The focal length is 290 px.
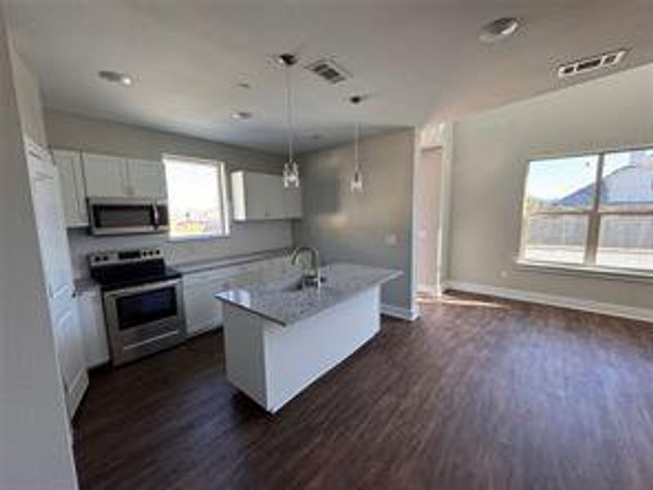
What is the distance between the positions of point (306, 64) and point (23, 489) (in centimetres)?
277

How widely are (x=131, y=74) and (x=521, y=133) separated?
5355 mm

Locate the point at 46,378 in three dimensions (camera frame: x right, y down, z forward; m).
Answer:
(-1.19, 0.57, 1.23)

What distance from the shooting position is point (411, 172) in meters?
3.89

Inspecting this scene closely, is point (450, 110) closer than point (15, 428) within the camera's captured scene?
No

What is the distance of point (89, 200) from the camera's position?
2.96 m

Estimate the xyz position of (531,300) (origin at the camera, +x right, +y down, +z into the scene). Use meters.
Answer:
(3.42, 0.93, 4.82)

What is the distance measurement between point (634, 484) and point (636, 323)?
3.19m

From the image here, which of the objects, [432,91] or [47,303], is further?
[432,91]

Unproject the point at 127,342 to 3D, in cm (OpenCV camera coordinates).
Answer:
(-209, 102, 304)

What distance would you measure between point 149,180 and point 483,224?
17.4 ft

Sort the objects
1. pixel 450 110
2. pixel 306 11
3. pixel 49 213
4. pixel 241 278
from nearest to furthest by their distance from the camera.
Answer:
pixel 306 11 < pixel 49 213 < pixel 450 110 < pixel 241 278

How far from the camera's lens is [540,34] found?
5.90 feet

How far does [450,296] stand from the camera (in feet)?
17.0

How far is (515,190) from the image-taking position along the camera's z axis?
16.0ft

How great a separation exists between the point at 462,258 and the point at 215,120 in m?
4.80

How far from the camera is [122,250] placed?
3.34 meters

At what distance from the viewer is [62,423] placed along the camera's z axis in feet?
4.21

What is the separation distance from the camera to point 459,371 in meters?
2.89

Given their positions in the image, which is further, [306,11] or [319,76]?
[319,76]

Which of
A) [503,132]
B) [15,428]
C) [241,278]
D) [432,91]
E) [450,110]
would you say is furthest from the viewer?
[503,132]

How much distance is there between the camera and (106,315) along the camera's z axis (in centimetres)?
288

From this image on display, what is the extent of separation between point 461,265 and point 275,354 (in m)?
4.48
